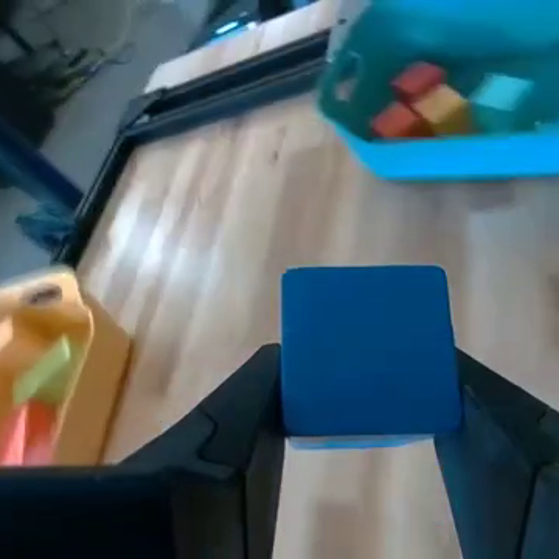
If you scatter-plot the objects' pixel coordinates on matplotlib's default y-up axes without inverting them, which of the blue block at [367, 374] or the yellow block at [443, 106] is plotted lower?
the yellow block
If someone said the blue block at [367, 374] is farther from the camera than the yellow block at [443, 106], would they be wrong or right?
wrong
